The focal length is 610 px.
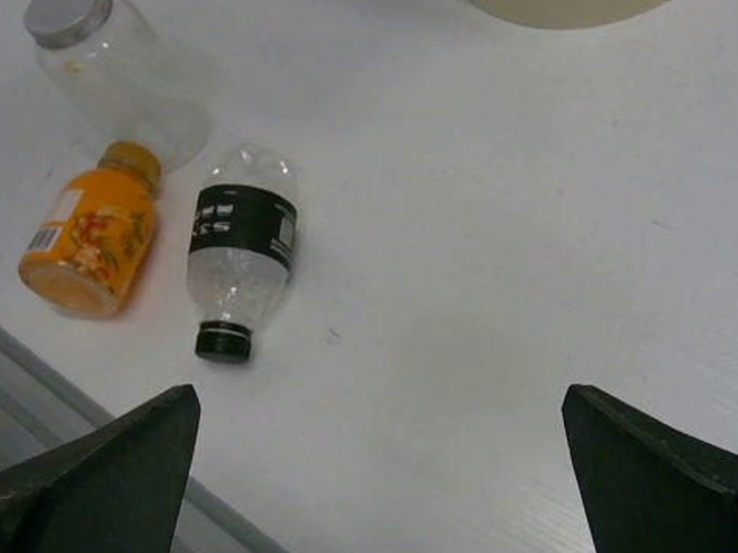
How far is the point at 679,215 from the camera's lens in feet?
1.191

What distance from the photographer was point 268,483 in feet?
1.121

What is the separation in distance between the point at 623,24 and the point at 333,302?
0.296 meters

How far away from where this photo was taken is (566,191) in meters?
0.388

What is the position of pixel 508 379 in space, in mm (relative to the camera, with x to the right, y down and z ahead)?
(78, 58, 338)

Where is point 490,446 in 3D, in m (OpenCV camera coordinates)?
(0.065, 0.091, 0.322)

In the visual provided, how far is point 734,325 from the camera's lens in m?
0.324

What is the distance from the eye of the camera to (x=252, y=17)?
0.543 metres

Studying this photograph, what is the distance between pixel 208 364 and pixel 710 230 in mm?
315

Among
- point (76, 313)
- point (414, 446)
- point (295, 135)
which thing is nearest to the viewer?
point (414, 446)

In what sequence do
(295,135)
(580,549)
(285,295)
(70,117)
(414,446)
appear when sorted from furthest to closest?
(70,117), (295,135), (285,295), (414,446), (580,549)

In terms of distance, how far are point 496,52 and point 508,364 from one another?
9.78 inches

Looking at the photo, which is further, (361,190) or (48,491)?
(361,190)

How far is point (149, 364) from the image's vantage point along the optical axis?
39.7cm

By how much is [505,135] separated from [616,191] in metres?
0.085

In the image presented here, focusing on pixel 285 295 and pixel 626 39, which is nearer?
pixel 285 295

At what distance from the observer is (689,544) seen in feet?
0.280

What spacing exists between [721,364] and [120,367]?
0.361 metres

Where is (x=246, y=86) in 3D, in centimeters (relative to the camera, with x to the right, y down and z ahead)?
(-9.9, -15.3, 50.2)

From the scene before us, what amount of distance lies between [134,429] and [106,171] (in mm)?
340

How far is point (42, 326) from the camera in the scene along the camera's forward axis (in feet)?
1.419

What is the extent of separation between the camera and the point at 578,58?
0.440 metres

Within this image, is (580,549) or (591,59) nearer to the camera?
(580,549)
